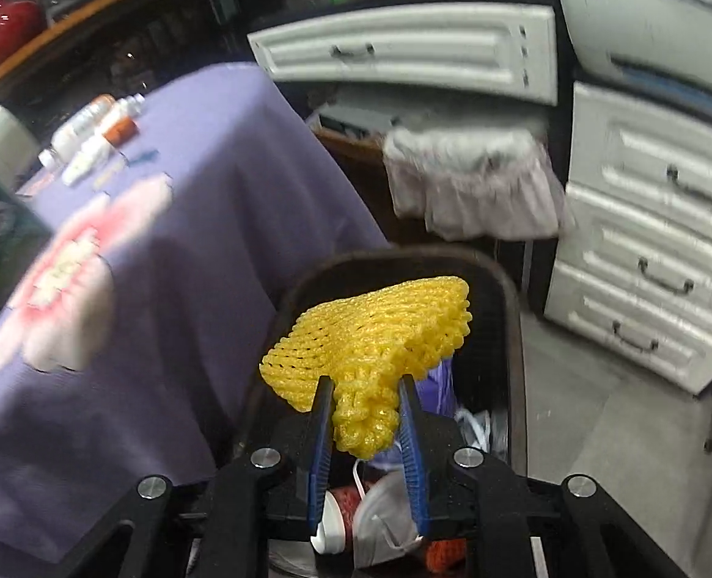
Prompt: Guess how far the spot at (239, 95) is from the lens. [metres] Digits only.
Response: 0.303

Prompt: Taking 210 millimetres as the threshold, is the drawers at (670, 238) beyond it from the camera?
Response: Yes.

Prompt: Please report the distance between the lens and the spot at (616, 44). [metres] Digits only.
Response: 0.298

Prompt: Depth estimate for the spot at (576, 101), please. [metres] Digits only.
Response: 0.420

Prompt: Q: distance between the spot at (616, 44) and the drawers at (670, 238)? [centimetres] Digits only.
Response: 30.7

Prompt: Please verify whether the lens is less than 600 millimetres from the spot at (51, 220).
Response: Yes.

